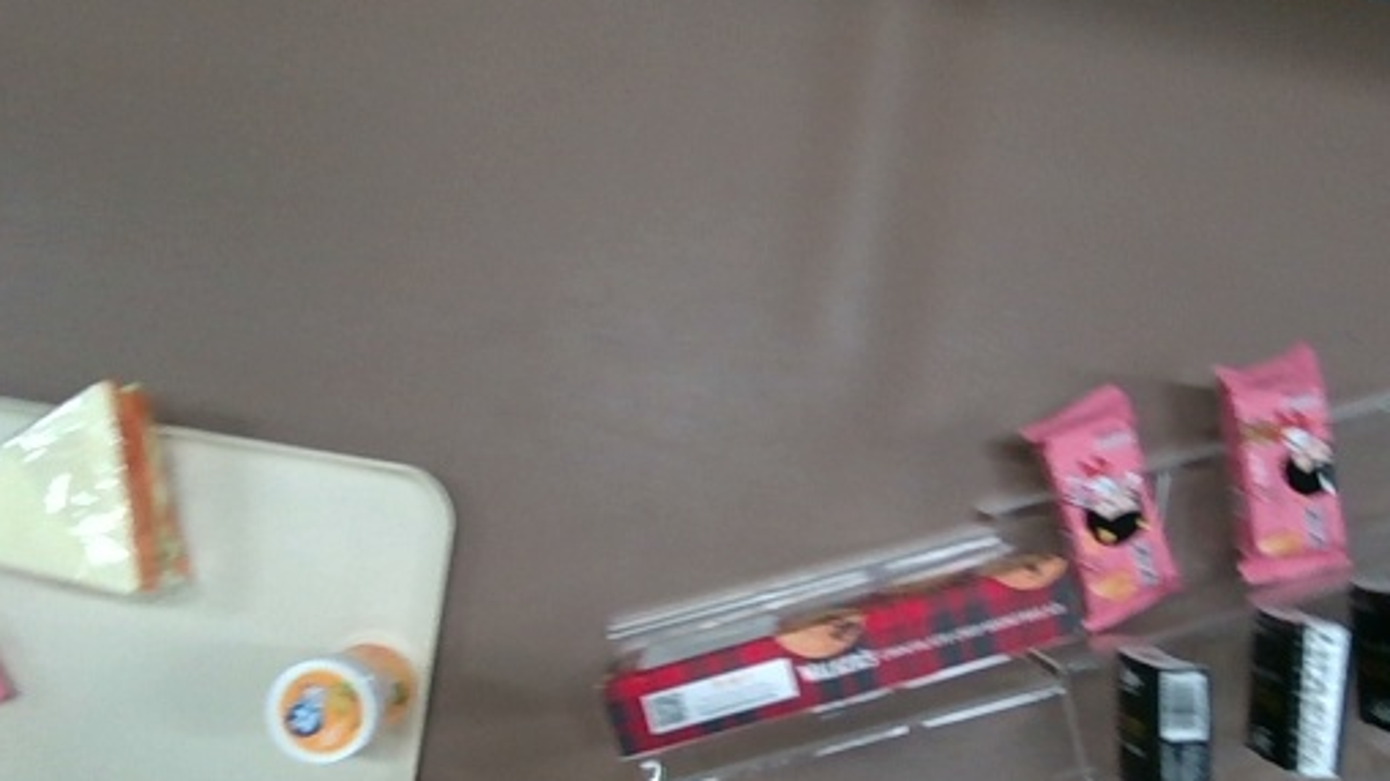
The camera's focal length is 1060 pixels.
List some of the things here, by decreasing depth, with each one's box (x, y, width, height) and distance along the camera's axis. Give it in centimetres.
pink snack packet: [1215, 344, 134, 240]; 56.5 cm
pink snack packet: [1021, 385, 159, 246]; 56.0 cm
red plaid cookie box: [604, 554, 477, 202]; 51.6 cm
small black box: [1245, 609, 104, 169]; 49.3 cm

